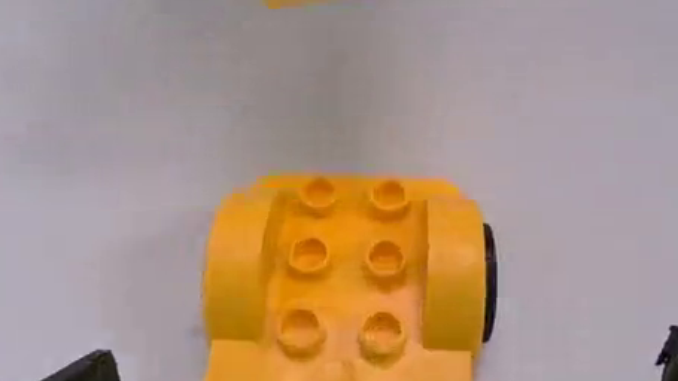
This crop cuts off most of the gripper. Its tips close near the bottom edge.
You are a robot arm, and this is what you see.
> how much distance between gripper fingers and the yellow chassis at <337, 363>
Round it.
2 centimetres
